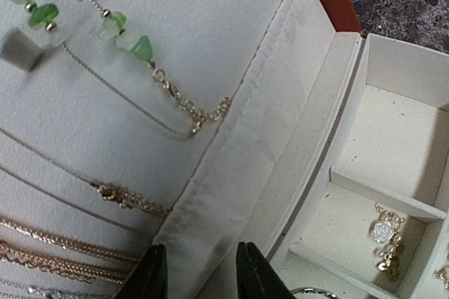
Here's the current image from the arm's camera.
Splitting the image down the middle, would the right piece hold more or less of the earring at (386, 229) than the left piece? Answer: more
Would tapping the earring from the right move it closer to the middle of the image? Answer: yes
